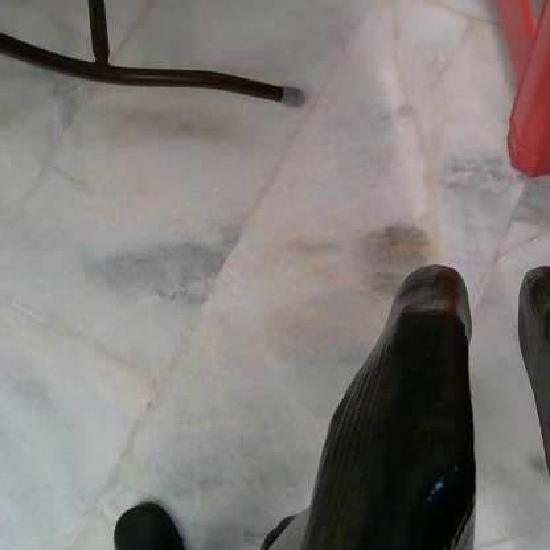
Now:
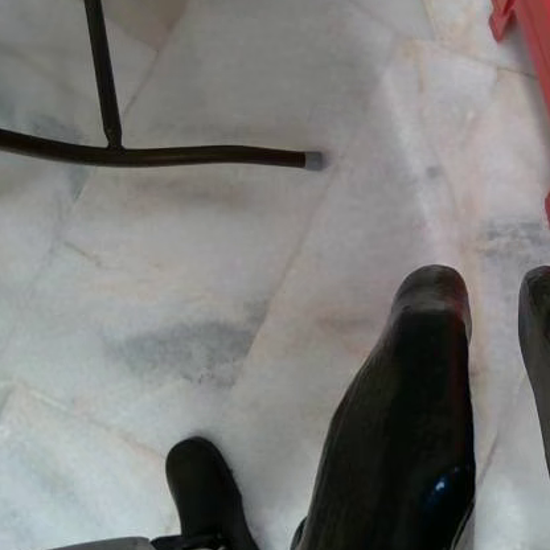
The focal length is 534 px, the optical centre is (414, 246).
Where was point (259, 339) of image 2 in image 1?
[231, 259]
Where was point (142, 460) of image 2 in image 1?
[113, 369]
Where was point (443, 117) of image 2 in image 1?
[415, 60]
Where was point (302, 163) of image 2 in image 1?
[279, 97]
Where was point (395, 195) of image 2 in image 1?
[367, 130]
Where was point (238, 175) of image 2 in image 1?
[220, 109]
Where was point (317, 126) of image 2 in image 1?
[297, 67]
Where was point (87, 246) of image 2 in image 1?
[74, 172]
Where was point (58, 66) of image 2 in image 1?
[56, 8]
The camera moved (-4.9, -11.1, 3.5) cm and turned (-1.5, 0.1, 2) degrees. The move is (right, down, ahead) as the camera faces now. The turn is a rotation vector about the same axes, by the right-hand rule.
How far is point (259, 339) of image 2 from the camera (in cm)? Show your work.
Match in image 1: (231, 259)
Lens distortion: small
Without the rotation = (231, 259) rotated by (1.5, -0.1, -2) degrees = (230, 251)
Shift in y = 251 − 339 = -88 px
Pixels from centre = 251 − 246 = 5 px
Depth = (focal length × move down − pixels from centre × move ahead) ÷ shift = (534 × (-11.1) − 5 × 3.5) ÷ (-88) = (-5927.4 − 17.5) ÷ (-88) = -5944.9 ÷ (-88) = 67.6 cm
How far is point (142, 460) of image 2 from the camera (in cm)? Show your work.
Match in image 1: (113, 369)
Lens distortion: small
Without the rotation = (113, 369) rotated by (1.5, -0.1, -2) degrees = (118, 365)
Shift in y = 365 − 460 = -95 px
Pixels from centre = 365 − 246 = 119 px
Depth = (focal length × move down − pixels from centre × move ahead) ÷ shift = (534 × (-11.1) − 119 × 3.5) ÷ (-95) = (-5927.4 − 416.5) ÷ (-95) = -6343.9 ÷ (-95) = 66.8 cm
